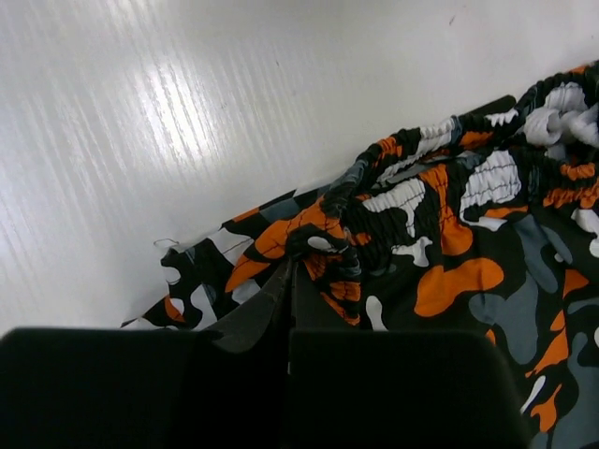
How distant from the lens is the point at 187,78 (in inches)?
6.20

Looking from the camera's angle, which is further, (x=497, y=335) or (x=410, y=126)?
(x=410, y=126)

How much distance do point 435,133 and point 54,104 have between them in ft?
0.497

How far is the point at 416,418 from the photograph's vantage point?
0.029 meters

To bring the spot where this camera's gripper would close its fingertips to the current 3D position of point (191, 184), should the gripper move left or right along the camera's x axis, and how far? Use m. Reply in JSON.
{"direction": "left", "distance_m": 0.046}

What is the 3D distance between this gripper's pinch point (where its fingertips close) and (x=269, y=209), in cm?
3.3

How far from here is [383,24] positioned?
0.183 m

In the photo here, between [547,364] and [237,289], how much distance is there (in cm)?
15.3

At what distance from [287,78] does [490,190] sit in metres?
0.103

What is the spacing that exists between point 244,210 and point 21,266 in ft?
0.304

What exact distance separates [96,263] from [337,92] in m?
0.134

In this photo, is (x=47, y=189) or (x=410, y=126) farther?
(x=410, y=126)

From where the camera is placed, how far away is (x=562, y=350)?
0.591 feet

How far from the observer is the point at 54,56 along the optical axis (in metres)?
0.142

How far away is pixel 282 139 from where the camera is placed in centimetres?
17.3

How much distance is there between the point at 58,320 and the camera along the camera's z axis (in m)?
0.154

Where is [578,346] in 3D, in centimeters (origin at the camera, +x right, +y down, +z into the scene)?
(14.4, 6.5, 19.3)

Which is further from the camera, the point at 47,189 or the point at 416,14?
the point at 416,14

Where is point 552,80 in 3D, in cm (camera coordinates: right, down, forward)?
(10.2, -6.0, 15.1)

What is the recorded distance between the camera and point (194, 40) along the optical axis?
0.157 metres

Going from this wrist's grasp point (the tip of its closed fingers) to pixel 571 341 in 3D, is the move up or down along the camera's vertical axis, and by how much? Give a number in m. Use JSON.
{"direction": "down", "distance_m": 0.043}

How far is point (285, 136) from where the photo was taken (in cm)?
17.4

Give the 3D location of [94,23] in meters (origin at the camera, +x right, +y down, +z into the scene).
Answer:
(-0.085, -0.080, 0.144)

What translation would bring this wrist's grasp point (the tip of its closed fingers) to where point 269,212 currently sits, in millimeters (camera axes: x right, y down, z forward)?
(-11, -24, 16)

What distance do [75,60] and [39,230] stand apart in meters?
0.070
